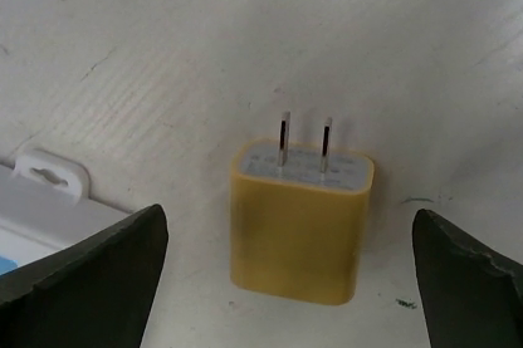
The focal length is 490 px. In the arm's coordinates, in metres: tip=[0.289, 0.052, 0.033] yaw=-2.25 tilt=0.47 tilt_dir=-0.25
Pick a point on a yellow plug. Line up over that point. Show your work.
Yellow plug: at (299, 197)
Spot straight below the gripper: (288, 221)
Offset right in the image ≈ 0.005 m
Offset up in the image ≈ 0.012 m
Image right, in the arm's axes = (cos(yaw), sin(yaw)) = (cos(-2.25), sin(-2.25)) = (-0.628, -0.778)
Image up, in the arm's axes = (-sin(yaw), cos(yaw)) = (0.778, -0.628)
Move = offset right × image right + offset up × image up = 0.005 × (-0.628, -0.778) + 0.012 × (0.778, -0.628) = (0.006, -0.011) m
Target = tip + move = (0.289, 0.052) + (0.006, -0.011) = (0.295, 0.041) m
Length of the move = √(0.006² + (-0.011)²) = 0.013 m
Lined up before the move (within 0.02 m)? 0.013 < 0.02, so yes
